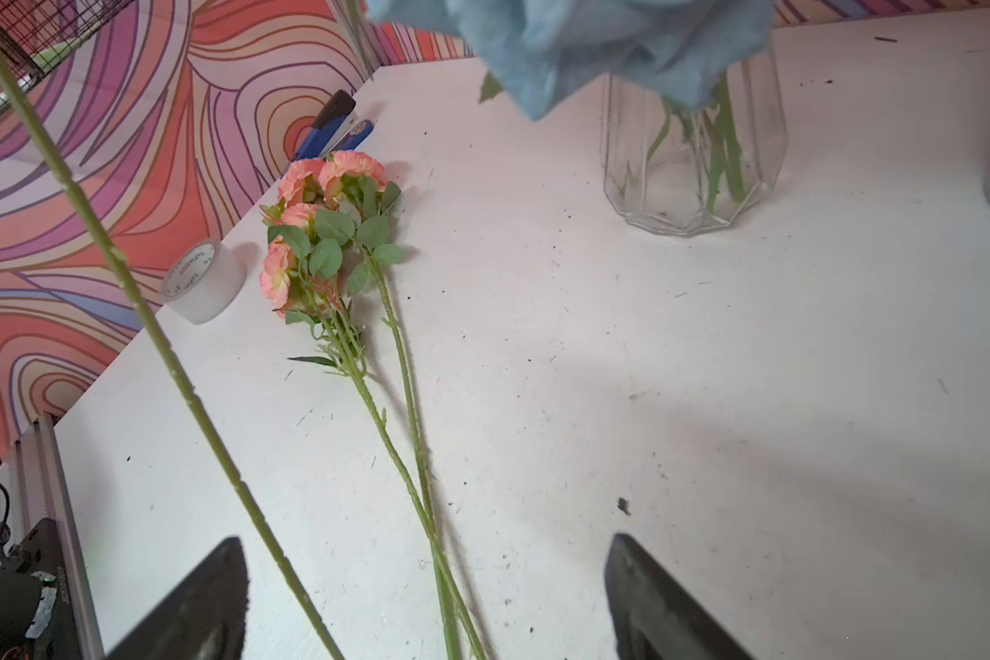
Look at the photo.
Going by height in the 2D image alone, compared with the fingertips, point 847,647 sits lower.
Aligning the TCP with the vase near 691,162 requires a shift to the right.
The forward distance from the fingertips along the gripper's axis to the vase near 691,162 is 23.1 cm.
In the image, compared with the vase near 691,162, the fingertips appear lower.
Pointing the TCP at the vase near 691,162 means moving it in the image up.
